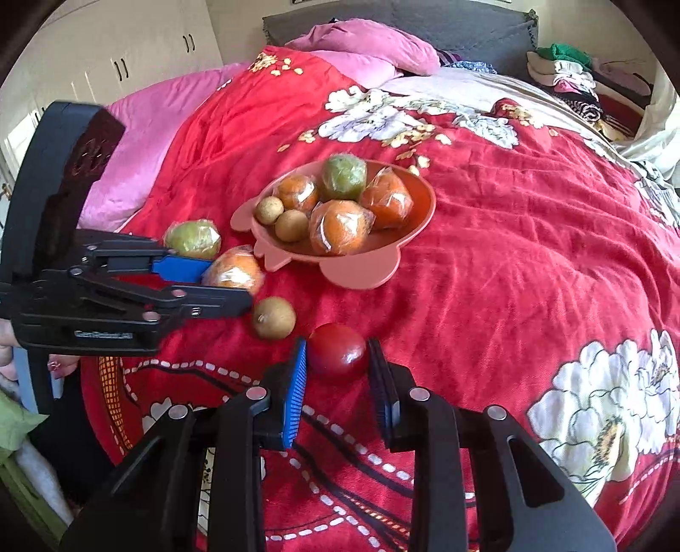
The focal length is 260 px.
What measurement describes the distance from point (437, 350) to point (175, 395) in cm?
15.9

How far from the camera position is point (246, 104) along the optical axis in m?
0.34

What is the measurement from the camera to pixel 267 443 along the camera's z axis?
0.211 ft

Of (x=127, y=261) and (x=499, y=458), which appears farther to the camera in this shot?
(x=127, y=261)

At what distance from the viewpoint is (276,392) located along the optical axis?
80mm

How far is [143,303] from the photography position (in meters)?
0.10

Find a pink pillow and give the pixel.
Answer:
(366, 47)

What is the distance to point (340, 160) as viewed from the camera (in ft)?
0.66

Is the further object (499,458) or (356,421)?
(356,421)

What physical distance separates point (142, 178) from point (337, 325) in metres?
0.40

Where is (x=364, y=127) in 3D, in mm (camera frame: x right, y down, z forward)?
(38, -210, 312)

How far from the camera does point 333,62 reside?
0.45 m

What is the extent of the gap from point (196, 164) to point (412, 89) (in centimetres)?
58.0

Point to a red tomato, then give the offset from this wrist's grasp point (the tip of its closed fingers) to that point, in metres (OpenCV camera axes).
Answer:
(338, 350), offset (0.000, -0.007, -0.023)

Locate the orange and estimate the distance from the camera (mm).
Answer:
[236, 270], 152 mm

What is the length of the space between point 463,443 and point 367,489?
0.193 ft

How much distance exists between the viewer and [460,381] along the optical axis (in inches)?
4.35

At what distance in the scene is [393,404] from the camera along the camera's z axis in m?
0.07

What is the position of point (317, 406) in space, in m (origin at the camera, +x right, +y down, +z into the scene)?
(-0.010, 0.065, 0.122)

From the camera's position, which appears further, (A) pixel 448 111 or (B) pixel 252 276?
(A) pixel 448 111
